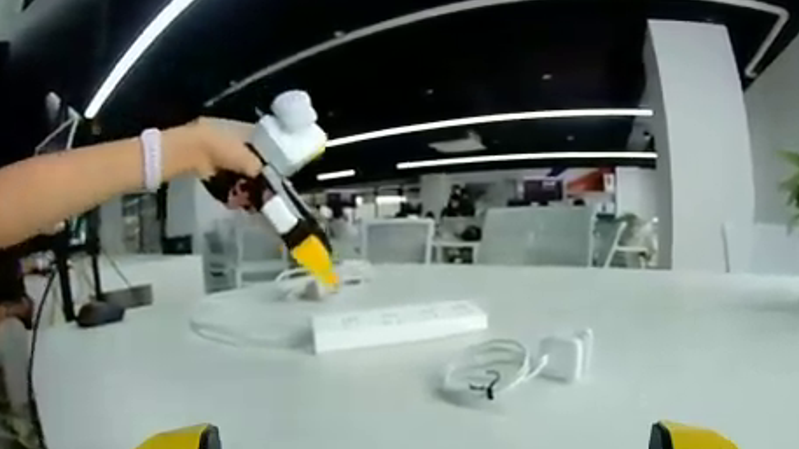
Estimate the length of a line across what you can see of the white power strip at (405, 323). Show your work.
True span ≈ 19.6 cm
Opposite edges: (314, 334), (486, 314)
Span in pixels = √((486 − 314)² + (334 − 314)²) = 173 px
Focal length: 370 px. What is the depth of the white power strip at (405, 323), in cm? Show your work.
Distance from the camera = focal length × true span / span in pixels = 370 × 19.6 / 173 = 41.9 cm
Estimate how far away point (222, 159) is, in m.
0.303
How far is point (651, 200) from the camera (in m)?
4.090
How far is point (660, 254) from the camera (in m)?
2.572
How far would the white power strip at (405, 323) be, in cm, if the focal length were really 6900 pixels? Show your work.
Distance from the camera = focal length × true span / span in pixels = 6900 × 19.6 / 173 = 781.7 cm
